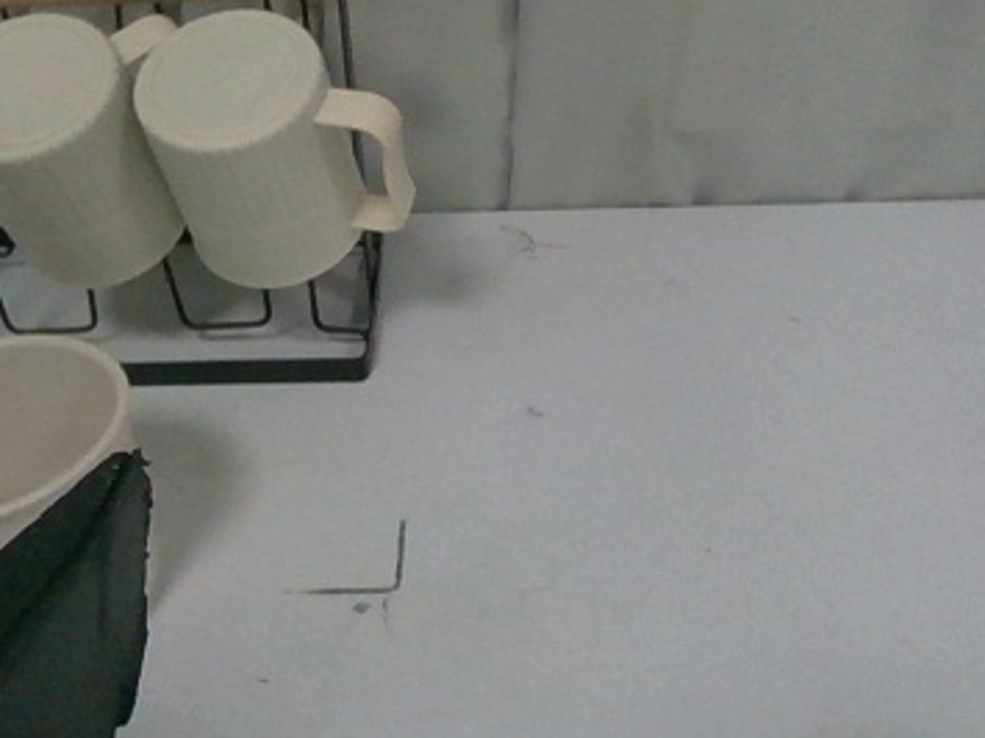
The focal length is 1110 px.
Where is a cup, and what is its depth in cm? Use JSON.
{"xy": [251, 129], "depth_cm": 41.6}
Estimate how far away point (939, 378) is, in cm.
50.6
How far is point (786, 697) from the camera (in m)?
0.368
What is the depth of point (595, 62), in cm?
56.5
